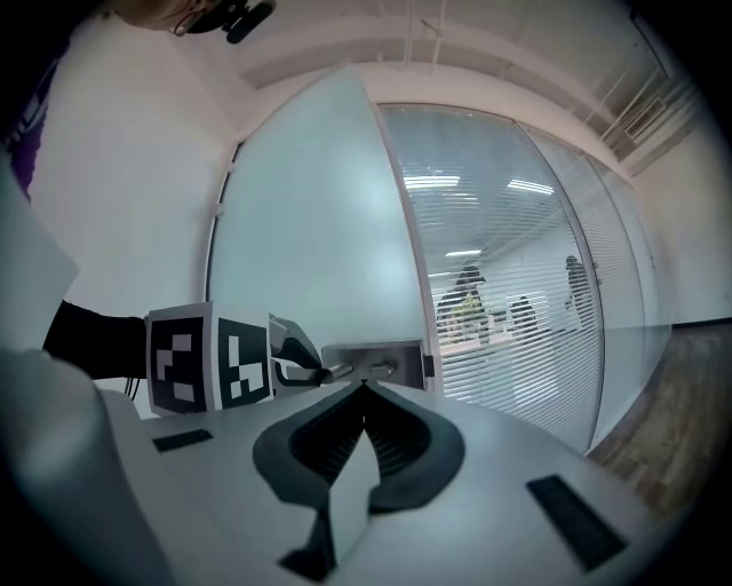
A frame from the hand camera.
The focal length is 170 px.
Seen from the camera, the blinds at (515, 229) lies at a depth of 588 millimeters.
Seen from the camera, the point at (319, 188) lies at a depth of 665 millimeters.
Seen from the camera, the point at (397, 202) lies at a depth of 627 millimeters.
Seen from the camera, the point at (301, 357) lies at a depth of 223 millimeters.
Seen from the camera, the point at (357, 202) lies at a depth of 642 millimeters.
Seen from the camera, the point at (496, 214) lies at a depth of 602 millimeters.
